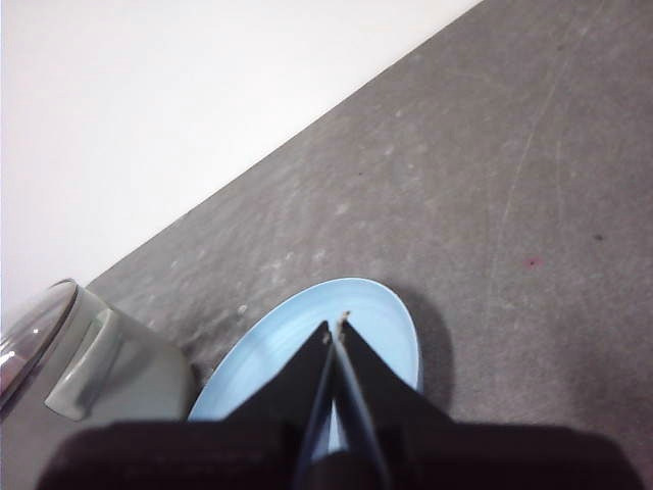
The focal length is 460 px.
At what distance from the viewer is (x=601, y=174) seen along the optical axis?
0.939 feet

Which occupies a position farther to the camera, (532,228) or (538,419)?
(532,228)

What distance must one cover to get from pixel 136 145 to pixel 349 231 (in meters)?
0.56

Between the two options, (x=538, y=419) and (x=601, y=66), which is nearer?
(x=538, y=419)

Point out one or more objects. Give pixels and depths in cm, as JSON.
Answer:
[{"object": "blue plate", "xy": [382, 322], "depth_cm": 31.0}]

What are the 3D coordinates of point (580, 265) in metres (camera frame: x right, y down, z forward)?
(0.134, 0.012, 0.252)

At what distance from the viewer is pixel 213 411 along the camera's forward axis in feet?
1.15

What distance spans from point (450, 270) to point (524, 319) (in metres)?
0.07

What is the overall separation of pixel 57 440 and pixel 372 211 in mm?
297

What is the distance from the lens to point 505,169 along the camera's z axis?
1.144ft

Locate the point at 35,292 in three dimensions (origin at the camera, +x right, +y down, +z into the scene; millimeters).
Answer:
(-696, 113, 1074)

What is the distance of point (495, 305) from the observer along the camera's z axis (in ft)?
0.89

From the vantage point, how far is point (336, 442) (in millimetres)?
206

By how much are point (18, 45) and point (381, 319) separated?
0.78m

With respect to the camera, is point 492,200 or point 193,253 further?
point 193,253

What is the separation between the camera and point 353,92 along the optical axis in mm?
748

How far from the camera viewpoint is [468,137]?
0.42m

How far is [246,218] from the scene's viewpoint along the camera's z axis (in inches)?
25.82
